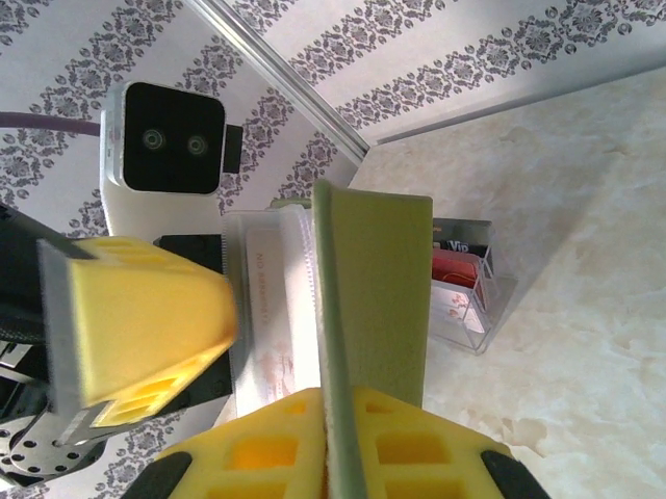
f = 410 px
**Question:** Out of point (589, 484) and point (185, 60), which is closer in? Reply in plain English.
**Answer:** The nearer one is point (589, 484).

**Question:** Check whether the distance from the camera to point (53, 201) exceeds 0.8 metres.
**Answer:** no

**Question:** How much distance separates the camera from point (631, 210)? Reply in plain English.
**Answer:** I'd say 0.39 metres.

**Question:** Estimate the distance that separates point (631, 210) and point (148, 322). Reply in plain English.
**Answer:** My estimate is 0.44 metres.

**Question:** Is point (435, 136) more distant from the camera than 0.4 metres?
**Answer:** yes

**Question:** What's the distance from my viewpoint to point (559, 381)? Reply in plain English.
**Answer:** Close to 0.35 metres.

**Question:** Can you estimate how far point (435, 136) is from point (53, 201)? Reply in plain English.
**Answer:** Around 0.64 metres.

**Question:** So how far away from us is point (148, 322) in this picture? Reply in plain English.
**Answer:** 0.09 metres, roughly.

